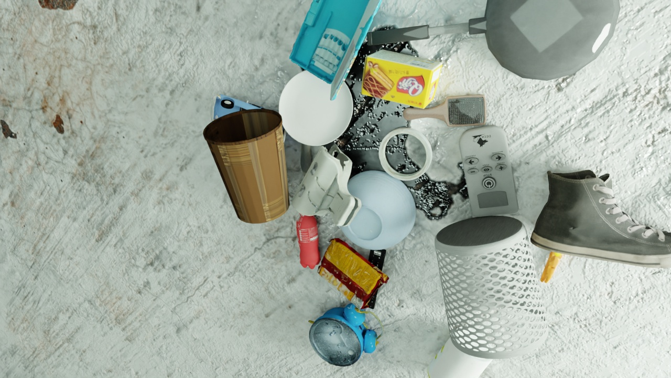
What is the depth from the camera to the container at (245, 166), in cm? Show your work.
Opposite edges: (245, 109), (246, 222)
Actual span across the view ≈ 19.7 cm
Apparent span = √((246 - 245)² + (222 - 109)²) = 113 px
Focal length ≈ 480 px
Depth = focal length × actual span / apparent span = 480 × 19.7 / 113 = 83.7 cm
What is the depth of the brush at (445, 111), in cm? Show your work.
Opposite edges: (403, 113), (485, 109)
Actual span across the view ≈ 13.5 cm
Apparent span = √((485 - 403)² + (113 - 109)²) = 82 px
Depth = focal length × actual span / apparent span = 480 × 13.5 / 82 = 79.0 cm
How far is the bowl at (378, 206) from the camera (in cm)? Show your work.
Opposite edges: (378, 170), (378, 250)
Actual span across the view ≈ 14.3 cm
Apparent span = 250 - 170 = 80 px
Depth = focal length × actual span / apparent span = 480 × 14.3 / 80 = 85.8 cm
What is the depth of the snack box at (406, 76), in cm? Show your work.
Opposite edges: (363, 70), (437, 86)
Actual span across the view ≈ 11.9 cm
Apparent span = √((437 - 363)² + (86 - 70)²) = 76 px
Depth = focal length × actual span / apparent span = 480 × 11.9 / 76 = 75.2 cm
